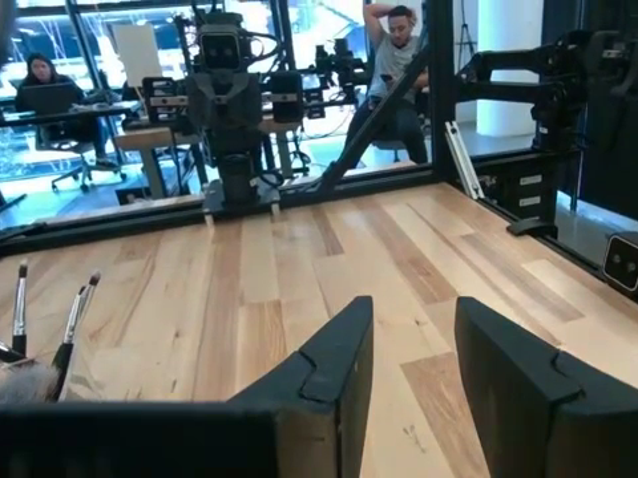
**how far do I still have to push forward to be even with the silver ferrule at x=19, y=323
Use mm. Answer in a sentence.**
Projected onto the approach axis, the distance from the fingertips to the silver ferrule at x=19, y=323 comes to 181 mm.

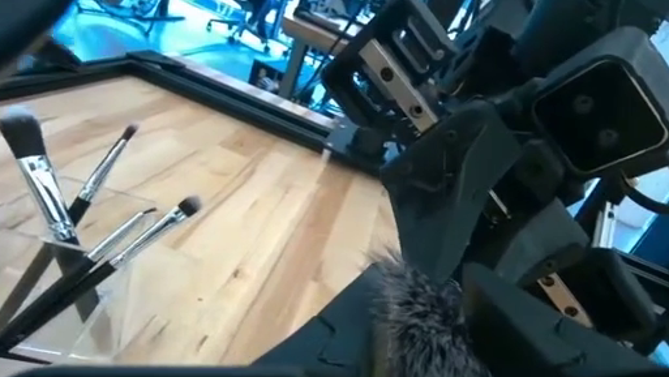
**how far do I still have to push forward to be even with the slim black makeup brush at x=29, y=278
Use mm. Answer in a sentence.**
Projected onto the approach axis, the distance from the fingertips to the slim black makeup brush at x=29, y=278 comes to 107 mm.

